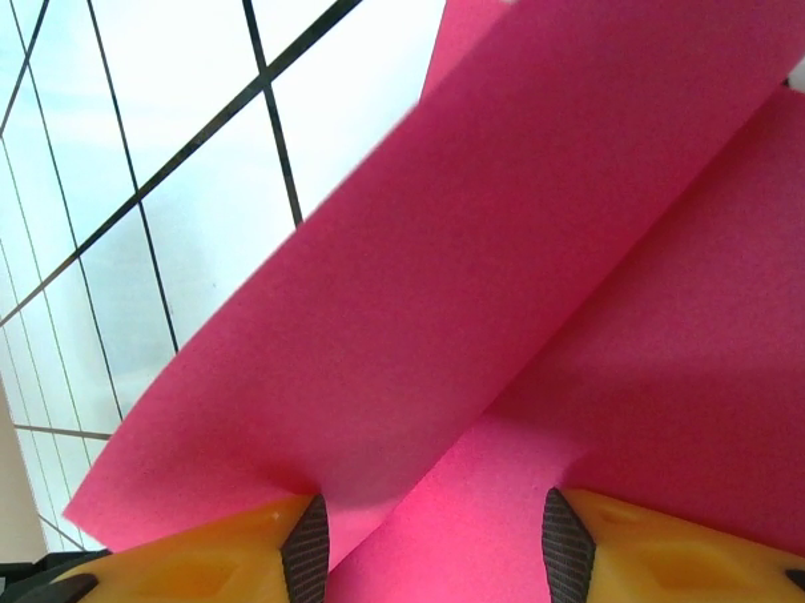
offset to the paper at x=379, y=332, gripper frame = 0.9 centimetres to the left, 3.7 centimetres up, 0.0 centimetres back
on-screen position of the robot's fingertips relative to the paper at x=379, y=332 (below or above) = below
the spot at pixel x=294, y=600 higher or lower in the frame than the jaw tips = lower
